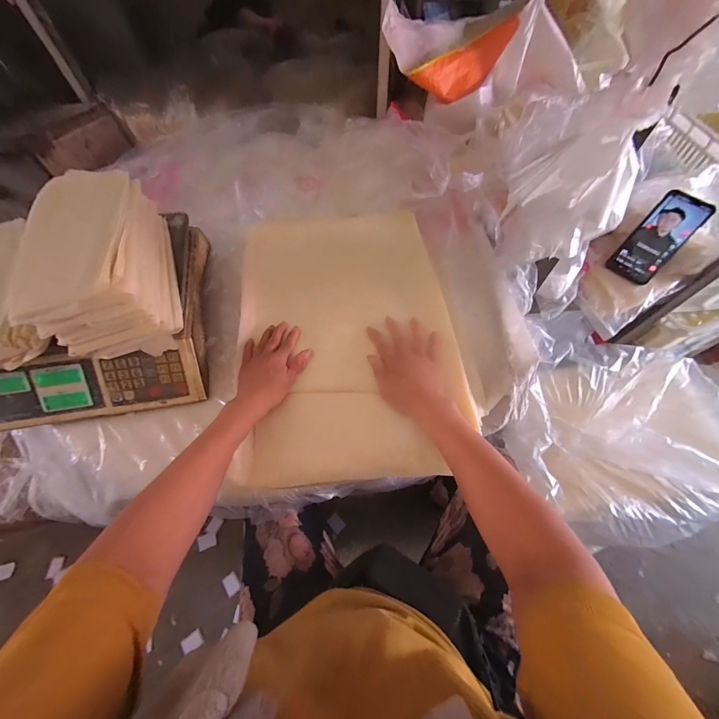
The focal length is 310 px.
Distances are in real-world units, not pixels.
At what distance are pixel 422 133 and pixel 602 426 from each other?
704 millimetres

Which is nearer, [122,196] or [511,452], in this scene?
[122,196]

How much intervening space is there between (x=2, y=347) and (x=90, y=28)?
86.8 cm

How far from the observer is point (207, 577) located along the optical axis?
81.9 cm

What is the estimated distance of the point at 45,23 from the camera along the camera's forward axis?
0.646 meters

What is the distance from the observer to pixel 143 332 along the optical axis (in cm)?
39.1

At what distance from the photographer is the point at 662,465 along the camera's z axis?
23.44 inches

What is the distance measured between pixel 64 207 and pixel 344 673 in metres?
0.608

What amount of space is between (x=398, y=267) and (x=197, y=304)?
346 millimetres

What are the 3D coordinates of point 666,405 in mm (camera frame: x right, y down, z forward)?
(723, 109, 731)

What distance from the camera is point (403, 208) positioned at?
0.622 m

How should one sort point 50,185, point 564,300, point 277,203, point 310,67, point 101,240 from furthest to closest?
point 310,67, point 277,203, point 564,300, point 50,185, point 101,240

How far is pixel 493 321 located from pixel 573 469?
0.388 metres

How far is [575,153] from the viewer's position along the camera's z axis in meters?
0.311

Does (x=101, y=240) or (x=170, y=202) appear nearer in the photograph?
(x=101, y=240)

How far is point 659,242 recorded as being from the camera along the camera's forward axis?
555mm

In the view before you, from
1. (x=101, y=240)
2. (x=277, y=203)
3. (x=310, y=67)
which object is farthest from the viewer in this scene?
(x=310, y=67)

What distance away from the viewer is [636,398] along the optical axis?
0.694m

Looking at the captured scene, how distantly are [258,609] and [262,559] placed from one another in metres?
0.060

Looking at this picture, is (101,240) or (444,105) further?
(444,105)

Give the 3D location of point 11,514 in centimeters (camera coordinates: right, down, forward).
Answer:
(-53.1, 23.7, 47.3)

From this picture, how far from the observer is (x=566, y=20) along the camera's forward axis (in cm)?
77.6

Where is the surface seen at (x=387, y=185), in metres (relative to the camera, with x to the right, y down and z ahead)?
(0.053, -0.324, 0.578)
